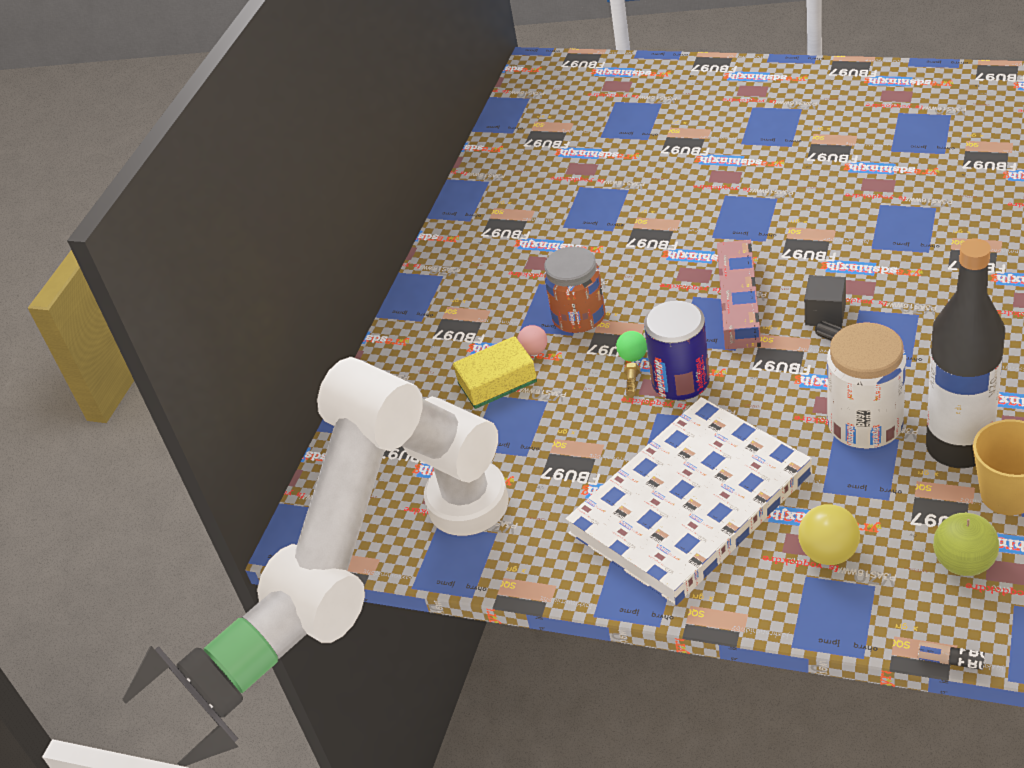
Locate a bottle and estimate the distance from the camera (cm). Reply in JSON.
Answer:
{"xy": [964, 362], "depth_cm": 156.8}

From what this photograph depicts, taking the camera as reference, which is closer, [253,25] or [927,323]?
[253,25]

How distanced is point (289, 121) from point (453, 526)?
0.522 meters

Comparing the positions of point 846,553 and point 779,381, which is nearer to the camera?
point 846,553

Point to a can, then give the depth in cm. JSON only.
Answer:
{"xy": [677, 350], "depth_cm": 176.6}

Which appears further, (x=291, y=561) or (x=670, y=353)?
(x=670, y=353)

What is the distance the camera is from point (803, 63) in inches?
91.01

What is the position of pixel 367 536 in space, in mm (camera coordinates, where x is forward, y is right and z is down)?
(1757, -174, 184)

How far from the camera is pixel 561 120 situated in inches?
90.81

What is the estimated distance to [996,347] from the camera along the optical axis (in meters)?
1.560

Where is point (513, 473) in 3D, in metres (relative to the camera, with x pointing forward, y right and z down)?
(1.791, 0.002, 0.110)

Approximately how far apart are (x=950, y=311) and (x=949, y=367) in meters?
0.066

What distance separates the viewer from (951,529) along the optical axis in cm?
155.4

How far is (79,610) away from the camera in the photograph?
2.817 m

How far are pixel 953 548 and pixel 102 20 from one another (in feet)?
11.038

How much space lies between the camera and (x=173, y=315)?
154.3 cm

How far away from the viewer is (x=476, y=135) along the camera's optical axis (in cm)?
231.5

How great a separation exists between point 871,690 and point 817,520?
947mm

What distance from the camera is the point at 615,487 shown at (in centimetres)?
171.3
